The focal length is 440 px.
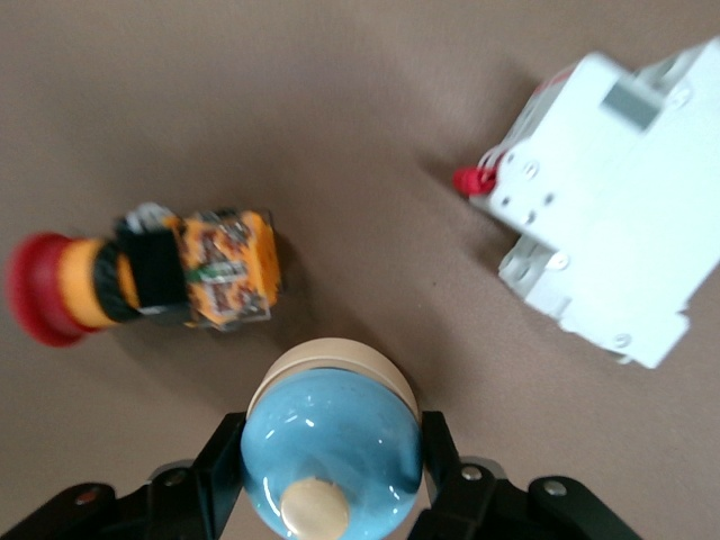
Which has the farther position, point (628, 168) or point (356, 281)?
point (356, 281)

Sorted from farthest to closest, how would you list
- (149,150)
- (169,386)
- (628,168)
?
(169,386) → (149,150) → (628,168)

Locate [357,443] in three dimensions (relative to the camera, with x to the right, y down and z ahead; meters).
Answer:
(-0.002, 0.048, 0.122)

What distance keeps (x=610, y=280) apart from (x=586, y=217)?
19 mm

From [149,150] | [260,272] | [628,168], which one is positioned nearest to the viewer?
[628,168]

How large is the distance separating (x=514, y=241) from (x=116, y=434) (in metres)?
0.18

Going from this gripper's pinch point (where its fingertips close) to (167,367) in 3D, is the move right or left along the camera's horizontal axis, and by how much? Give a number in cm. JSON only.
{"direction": "left", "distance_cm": 6.6}

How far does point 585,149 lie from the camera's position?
0.360 feet

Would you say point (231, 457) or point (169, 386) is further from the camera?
point (169, 386)

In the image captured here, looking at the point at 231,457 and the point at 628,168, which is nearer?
the point at 628,168

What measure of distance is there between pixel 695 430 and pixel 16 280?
23.6cm

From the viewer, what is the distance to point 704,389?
0.16 m

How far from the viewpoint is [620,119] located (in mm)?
108

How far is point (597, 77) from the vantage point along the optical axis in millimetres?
106

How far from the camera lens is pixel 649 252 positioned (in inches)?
4.49

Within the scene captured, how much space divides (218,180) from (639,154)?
0.421 feet

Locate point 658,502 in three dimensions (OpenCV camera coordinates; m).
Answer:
(0.115, 0.090, 0.168)

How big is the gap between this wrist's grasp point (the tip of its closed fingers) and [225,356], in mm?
50

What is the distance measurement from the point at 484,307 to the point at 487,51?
85 mm

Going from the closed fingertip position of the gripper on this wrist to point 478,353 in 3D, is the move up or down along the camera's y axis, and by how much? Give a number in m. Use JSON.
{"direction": "up", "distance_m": 0.029}

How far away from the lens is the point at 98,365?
17.3 centimetres

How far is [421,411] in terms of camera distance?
6.58 inches

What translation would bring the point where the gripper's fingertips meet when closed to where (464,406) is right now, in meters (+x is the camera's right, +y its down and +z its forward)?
(0.049, -0.008, 0.002)

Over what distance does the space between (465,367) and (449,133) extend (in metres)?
0.08

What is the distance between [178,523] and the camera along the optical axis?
8.8cm

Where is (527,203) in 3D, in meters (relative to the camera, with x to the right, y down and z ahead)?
(0.043, -0.018, 0.114)

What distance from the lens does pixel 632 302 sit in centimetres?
11.7
